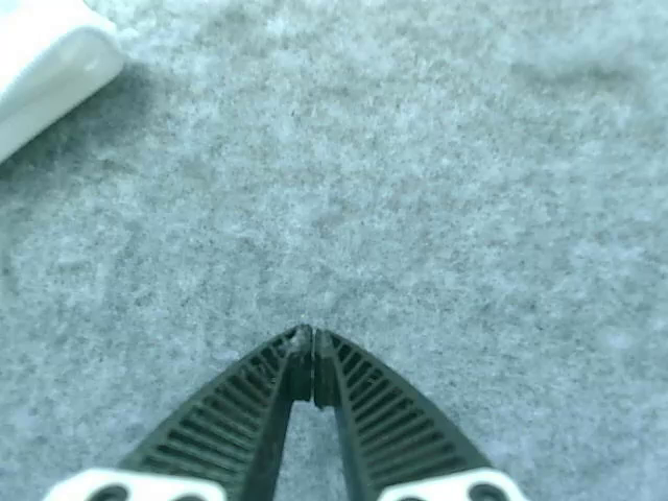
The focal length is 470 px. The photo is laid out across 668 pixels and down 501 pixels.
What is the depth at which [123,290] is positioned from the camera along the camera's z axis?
0.15 meters

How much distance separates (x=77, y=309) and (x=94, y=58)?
0.258ft

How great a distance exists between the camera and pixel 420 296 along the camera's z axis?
13.6cm

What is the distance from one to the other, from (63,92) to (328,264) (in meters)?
0.10

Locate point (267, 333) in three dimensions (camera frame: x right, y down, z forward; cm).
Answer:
(-2.3, 2.5, 14.0)

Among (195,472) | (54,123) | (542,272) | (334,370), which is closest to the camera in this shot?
(195,472)

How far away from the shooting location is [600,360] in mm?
127

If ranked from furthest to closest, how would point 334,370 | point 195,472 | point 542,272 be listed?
point 542,272, point 334,370, point 195,472

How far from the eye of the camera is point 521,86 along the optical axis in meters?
0.14

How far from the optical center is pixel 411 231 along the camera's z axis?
13.9 cm

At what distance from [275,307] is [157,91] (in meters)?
0.08

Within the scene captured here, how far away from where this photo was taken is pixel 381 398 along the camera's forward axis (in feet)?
0.33

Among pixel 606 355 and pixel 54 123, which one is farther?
pixel 54 123

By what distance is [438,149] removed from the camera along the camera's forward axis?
0.467 ft

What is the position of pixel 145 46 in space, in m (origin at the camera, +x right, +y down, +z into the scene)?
(-0.069, -0.070, 0.162)

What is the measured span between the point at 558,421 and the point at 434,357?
1.41 inches

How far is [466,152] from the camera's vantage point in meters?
0.14

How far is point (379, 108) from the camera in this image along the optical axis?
0.483 feet

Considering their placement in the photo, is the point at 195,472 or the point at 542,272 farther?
the point at 542,272

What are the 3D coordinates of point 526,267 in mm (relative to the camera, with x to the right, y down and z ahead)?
(51, 5, 133)

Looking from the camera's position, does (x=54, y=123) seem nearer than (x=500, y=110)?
No

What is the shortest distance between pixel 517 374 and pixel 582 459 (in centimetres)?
2.6

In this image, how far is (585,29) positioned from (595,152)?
0.04m
